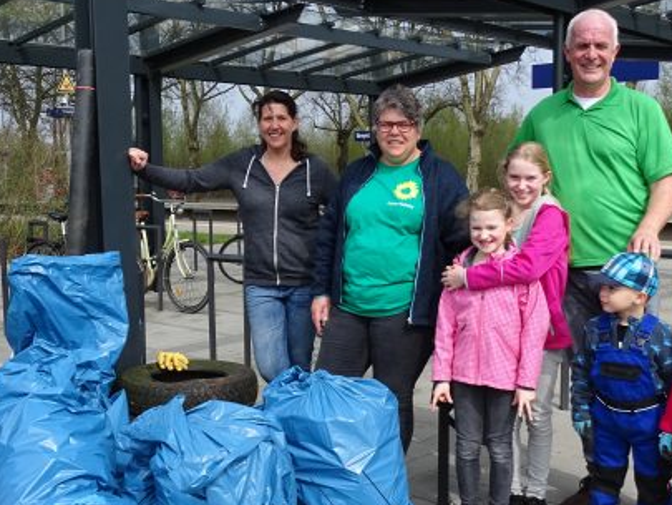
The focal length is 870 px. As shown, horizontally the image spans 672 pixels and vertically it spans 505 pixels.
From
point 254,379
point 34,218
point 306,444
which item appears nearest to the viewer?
point 306,444

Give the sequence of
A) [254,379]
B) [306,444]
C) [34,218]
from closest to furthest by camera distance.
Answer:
1. [306,444]
2. [254,379]
3. [34,218]

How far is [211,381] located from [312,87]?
26.0ft

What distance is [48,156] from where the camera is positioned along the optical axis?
15.2 m

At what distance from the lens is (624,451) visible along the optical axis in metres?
3.08

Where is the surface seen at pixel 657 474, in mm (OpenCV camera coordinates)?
(1119, 769, 2981)

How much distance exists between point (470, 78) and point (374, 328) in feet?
56.6

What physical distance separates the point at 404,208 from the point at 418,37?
6.41 meters

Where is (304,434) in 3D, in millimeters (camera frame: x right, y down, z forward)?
(-107, 623, 2977)

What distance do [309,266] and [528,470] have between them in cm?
122

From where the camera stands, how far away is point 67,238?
11.9ft

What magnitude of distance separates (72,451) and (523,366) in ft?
5.06

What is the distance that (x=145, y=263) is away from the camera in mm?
9511

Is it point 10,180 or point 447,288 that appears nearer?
point 447,288

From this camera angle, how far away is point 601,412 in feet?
10.1

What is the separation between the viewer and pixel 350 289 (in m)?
3.43

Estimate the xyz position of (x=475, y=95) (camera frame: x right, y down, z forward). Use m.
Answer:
(3.08, -3.45, 19.21)

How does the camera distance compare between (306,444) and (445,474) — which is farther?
(445,474)

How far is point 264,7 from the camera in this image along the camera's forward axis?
25.5ft

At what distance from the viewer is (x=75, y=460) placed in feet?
9.11

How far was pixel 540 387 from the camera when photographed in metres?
3.28

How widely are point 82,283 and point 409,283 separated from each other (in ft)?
4.04

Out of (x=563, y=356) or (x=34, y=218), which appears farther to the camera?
(x=34, y=218)
